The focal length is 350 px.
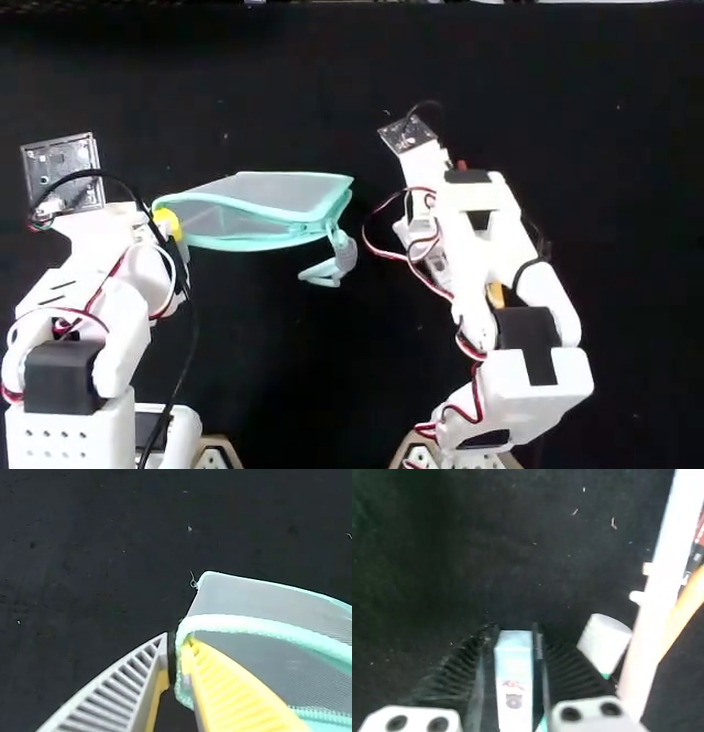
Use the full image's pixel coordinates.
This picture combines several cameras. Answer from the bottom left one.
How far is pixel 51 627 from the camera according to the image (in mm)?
281

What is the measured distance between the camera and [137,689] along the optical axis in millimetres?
99

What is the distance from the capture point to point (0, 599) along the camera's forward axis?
28.3cm

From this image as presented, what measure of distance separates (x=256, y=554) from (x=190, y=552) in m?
0.065

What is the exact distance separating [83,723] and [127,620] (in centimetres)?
20.4

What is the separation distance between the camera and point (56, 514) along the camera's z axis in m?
0.314

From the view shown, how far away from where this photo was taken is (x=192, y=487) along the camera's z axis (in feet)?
1.133

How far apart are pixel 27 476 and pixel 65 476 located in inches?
1.31

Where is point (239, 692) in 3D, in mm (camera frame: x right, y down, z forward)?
(18, 26, 99)

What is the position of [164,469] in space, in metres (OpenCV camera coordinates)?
(-0.012, -0.133, 0.348)

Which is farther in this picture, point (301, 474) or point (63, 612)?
point (301, 474)

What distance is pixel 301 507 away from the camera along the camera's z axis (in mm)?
356

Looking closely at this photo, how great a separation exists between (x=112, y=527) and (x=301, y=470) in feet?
0.717

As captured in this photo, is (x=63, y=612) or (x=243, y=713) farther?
(x=63, y=612)

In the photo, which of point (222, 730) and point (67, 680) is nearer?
point (222, 730)

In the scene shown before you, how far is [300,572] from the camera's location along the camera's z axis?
12.97 inches

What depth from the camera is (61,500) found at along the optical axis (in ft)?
1.050
